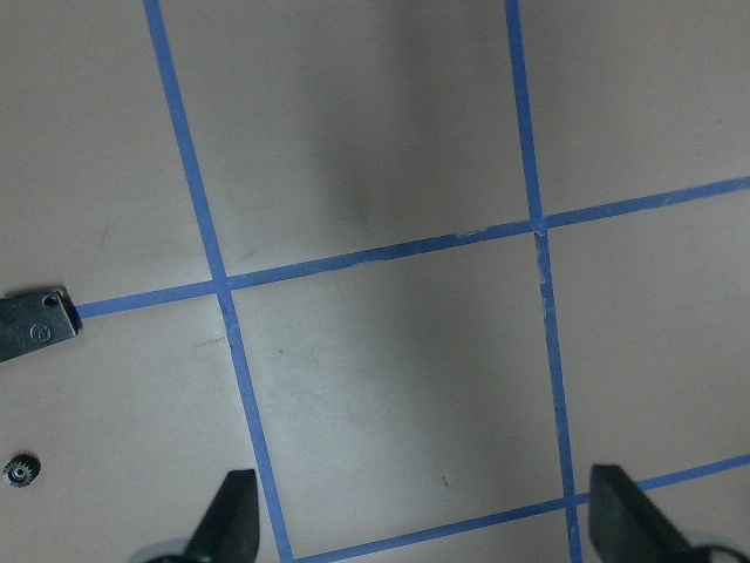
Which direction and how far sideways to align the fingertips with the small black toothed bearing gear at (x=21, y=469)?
Relative to the jaws, the side-to-side position of the small black toothed bearing gear at (x=21, y=469) is 11.0 inches left.
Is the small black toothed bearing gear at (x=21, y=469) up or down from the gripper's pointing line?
For pointing at the small black toothed bearing gear at (x=21, y=469), the required vertical shift in the gripper's frame is down.
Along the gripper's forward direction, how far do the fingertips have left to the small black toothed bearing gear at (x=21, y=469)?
The gripper's remaining advance to be level with the small black toothed bearing gear at (x=21, y=469) is 9.0 inches.
